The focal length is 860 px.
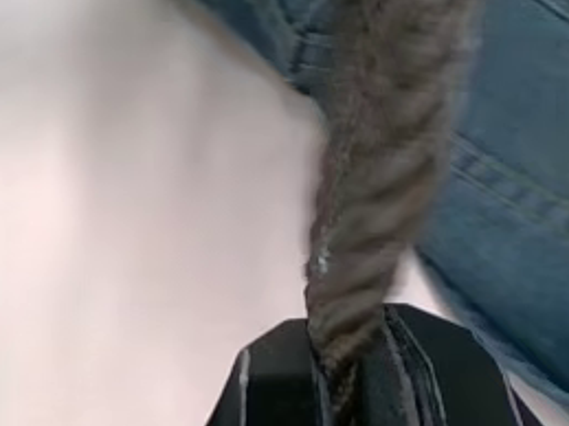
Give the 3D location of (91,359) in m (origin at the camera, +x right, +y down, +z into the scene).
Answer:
(-0.060, 0.046, 0.266)

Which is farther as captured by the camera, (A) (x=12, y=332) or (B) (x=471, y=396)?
(A) (x=12, y=332)

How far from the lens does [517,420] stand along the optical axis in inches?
2.75

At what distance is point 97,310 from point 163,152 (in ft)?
0.187

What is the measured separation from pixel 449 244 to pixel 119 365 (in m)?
0.106

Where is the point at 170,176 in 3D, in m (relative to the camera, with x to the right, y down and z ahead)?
(-0.037, -0.012, 0.284)

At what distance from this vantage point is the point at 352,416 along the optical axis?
0.245ft

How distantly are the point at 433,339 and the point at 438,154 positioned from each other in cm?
1.7

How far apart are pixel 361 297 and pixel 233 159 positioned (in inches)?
7.83

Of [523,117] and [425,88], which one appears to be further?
[523,117]

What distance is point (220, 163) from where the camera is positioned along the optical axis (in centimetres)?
27.7

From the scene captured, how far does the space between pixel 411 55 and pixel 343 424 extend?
1.29 inches

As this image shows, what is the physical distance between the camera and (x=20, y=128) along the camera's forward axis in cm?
31.9

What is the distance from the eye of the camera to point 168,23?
31.2cm

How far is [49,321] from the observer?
10.97 inches

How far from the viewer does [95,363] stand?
10.43 inches

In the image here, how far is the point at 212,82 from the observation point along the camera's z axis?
0.293 metres

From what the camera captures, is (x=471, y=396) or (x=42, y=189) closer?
(x=471, y=396)

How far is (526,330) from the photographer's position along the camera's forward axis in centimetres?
22.5

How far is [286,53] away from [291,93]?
13 millimetres

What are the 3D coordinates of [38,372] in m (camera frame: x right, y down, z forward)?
(-0.079, 0.051, 0.274)
